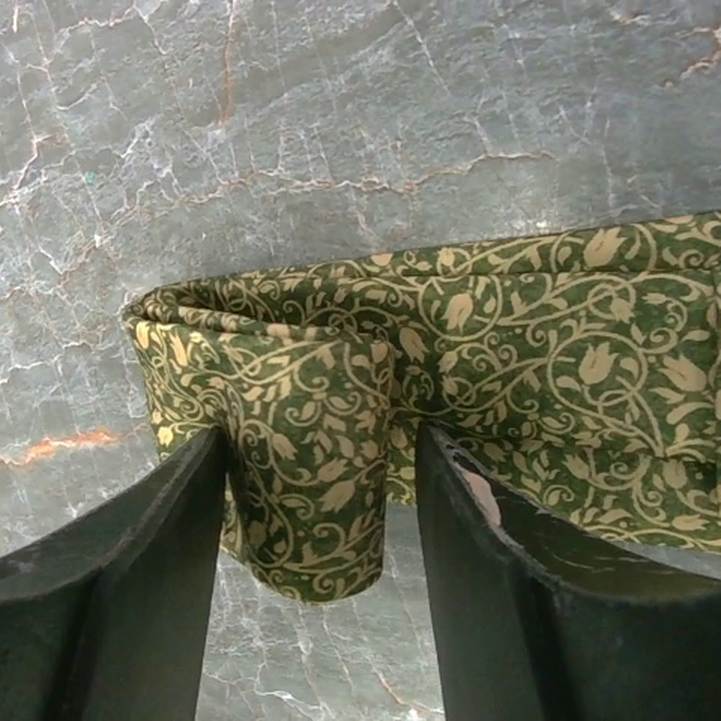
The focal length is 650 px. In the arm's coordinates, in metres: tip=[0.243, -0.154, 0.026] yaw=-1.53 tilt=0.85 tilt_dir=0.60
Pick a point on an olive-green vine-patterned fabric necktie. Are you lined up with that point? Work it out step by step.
Olive-green vine-patterned fabric necktie: at (681, 368)
Spot straight below the gripper: (318, 443)
Gap right in the image ≈ 0.071 m
Gap up in the image ≈ 0.024 m
Image right, in the arm's axes = (cos(yaw), sin(yaw)) = (cos(-1.53), sin(-1.53)) = (0.041, -0.999)
Image up, in the arm's axes = (-sin(yaw), cos(yaw)) = (0.999, 0.041)
Move = gap right × image right + gap up × image up = 0.071 × (0.041, -0.999) + 0.024 × (0.999, 0.041) = (0.027, -0.070) m
Goal = tip + move = (0.243, -0.154) + (0.027, -0.070) = (0.270, -0.224) m
Length of the move = √(0.027² + (-0.070)²) = 0.075 m
Lined up (within 0.02 m)? 0.075 ≥ 0.02, so no
